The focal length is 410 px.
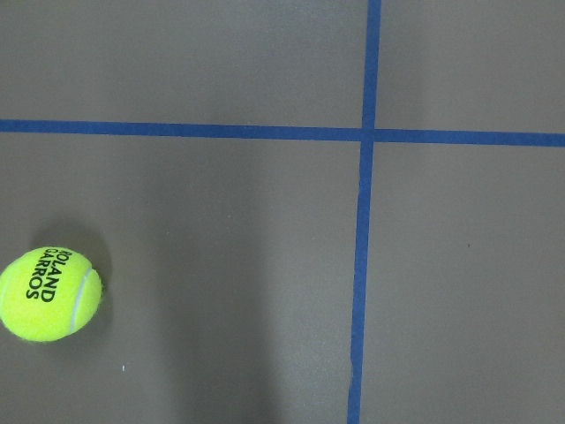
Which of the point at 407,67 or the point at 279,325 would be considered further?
the point at 279,325

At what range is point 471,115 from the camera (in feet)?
1.026

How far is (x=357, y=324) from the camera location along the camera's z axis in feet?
1.082

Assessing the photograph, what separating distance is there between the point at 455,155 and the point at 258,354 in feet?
0.736

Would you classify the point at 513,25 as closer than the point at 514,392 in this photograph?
Yes

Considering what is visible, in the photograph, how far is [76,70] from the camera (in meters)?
0.325

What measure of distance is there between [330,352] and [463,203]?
0.524ft

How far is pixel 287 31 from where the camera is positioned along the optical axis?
1.032 ft

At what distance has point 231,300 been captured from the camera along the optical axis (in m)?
0.333

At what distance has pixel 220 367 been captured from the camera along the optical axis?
33.8 centimetres

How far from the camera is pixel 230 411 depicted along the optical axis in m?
0.341

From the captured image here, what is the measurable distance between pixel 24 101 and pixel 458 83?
0.345m

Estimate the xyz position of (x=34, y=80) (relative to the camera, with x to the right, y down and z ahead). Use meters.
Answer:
(-0.200, -0.105, 0.328)

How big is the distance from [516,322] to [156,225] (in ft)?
0.982

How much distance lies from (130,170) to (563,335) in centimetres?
37.1

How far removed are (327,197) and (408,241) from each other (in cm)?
7.3

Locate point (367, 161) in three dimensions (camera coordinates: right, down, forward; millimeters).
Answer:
(67, -39, 320)

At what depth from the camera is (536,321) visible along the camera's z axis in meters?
0.323

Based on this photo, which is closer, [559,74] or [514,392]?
[559,74]

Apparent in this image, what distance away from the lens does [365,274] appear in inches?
12.86

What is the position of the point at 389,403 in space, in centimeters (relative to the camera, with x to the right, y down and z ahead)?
(8.8, 15.8, 33.3)
